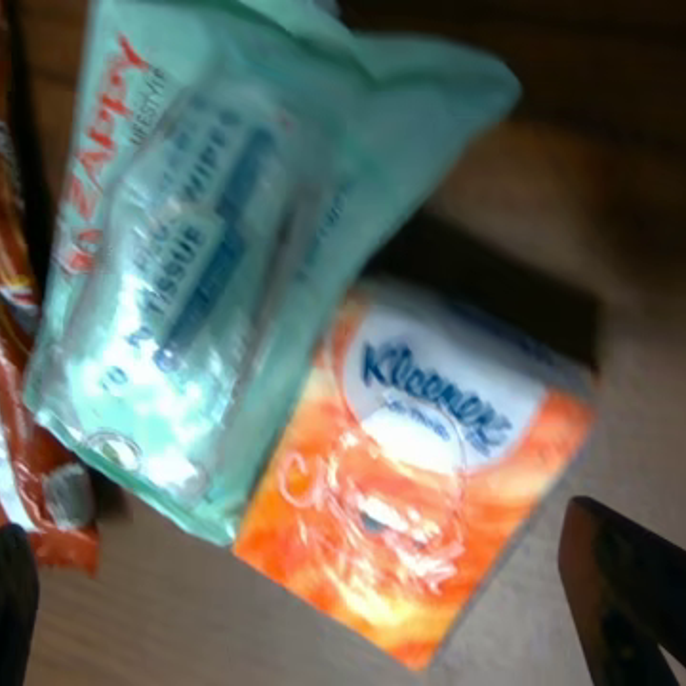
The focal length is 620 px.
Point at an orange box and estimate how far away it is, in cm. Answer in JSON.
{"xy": [431, 437], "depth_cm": 11.5}
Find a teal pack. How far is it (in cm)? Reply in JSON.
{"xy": [275, 126], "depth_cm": 10.1}
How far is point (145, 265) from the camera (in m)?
0.11
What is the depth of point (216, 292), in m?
0.11
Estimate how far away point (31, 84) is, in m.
0.16
